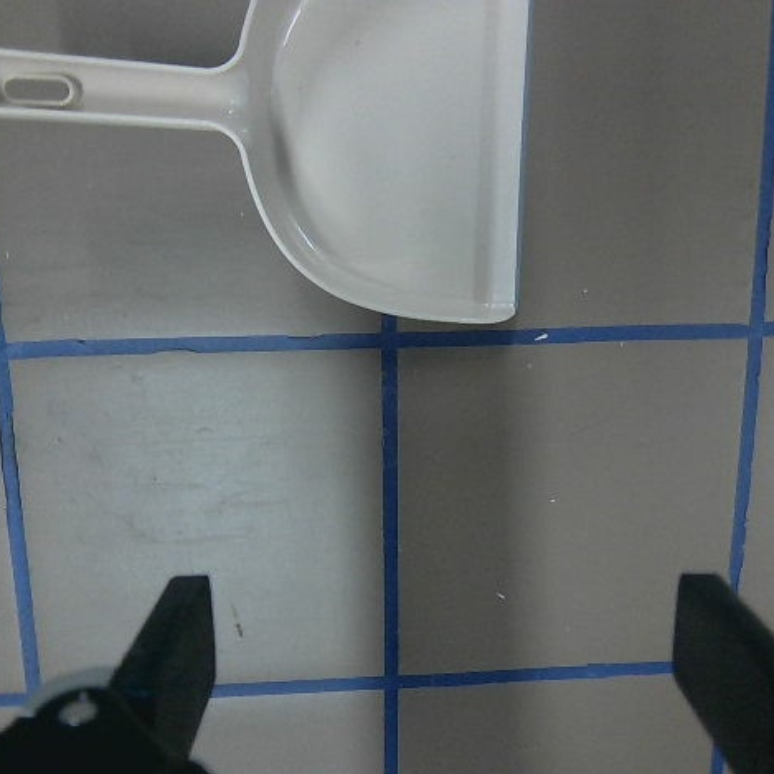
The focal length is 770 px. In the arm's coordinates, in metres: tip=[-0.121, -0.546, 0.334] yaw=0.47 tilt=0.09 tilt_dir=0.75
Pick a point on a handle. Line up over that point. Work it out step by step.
Handle: at (10, 83)
Where the gripper would land: (374, 362)
Gap right in the image ≈ -0.171 m
Gap up in the image ≈ 0.149 m
Image right, in the arm's axes = (cos(yaw), sin(yaw)) = (cos(0.47), sin(0.47)) = (0.892, 0.453)
Image up, in the arm's axes = (-sin(yaw), cos(yaw)) = (-0.453, 0.892)
Move = gap right × image right + gap up × image up = -0.171 × (0.892, 0.453) + 0.149 × (-0.453, 0.892) = (-0.220, 0.055) m
New position = tip + move = (-0.121, -0.546) + (-0.220, 0.055) = (-0.341, -0.491) m
Length of the move = √((-0.220)² + 0.055²) = 0.227 m
Lined up to begin with (within 0.02 m)? 0.227 ≥ 0.02, so no
